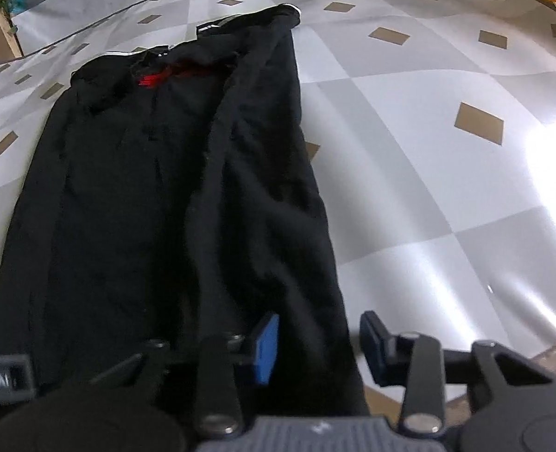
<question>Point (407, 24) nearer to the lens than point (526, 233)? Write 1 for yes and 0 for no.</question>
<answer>0</answer>
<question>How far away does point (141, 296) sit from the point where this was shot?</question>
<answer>Roughly 7.4 inches</answer>
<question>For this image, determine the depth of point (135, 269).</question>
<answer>Roughly 7.9 inches</answer>
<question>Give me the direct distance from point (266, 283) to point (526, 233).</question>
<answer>Roughly 6.6 inches</answer>
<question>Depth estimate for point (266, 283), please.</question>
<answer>Roughly 6.8 inches</answer>
